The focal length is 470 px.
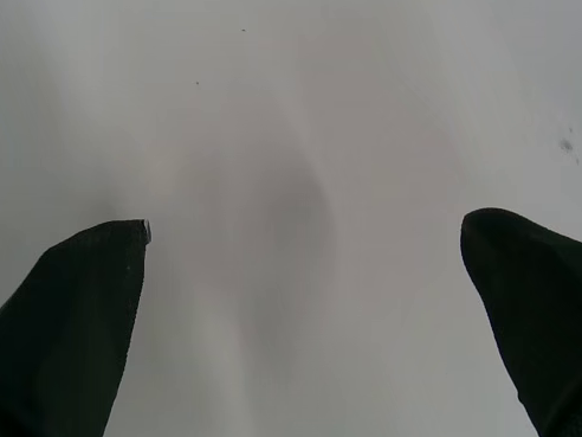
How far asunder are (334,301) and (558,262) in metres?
0.078

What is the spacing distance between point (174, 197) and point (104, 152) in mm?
24

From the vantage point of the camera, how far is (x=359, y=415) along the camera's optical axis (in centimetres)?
12.7

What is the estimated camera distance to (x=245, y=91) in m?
0.163

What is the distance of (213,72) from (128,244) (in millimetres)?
92

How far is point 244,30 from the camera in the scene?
0.571 ft

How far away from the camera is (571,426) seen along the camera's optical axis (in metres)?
0.067

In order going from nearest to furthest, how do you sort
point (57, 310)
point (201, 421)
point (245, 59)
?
1. point (57, 310)
2. point (201, 421)
3. point (245, 59)

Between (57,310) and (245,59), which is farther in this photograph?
(245,59)

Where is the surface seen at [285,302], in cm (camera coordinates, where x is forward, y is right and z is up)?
(13.7, -0.2, -2.4)

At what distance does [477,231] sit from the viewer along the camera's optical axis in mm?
93

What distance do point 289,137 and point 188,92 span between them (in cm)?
3.7

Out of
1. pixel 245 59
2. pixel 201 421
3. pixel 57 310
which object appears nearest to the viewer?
pixel 57 310

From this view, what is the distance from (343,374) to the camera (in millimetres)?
132

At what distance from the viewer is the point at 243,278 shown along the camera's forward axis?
0.446ft

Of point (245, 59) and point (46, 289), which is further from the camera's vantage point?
point (245, 59)

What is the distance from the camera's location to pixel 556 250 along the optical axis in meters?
0.072

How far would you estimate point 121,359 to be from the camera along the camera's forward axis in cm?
8.6

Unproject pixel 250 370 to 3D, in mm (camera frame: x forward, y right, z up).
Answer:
(127, -11, -41)

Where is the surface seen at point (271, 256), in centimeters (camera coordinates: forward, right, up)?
(14.1, -0.6, -1.1)

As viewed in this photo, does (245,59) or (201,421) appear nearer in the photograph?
(201,421)

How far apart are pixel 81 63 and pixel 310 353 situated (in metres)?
0.115

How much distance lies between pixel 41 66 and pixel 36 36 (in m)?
0.013
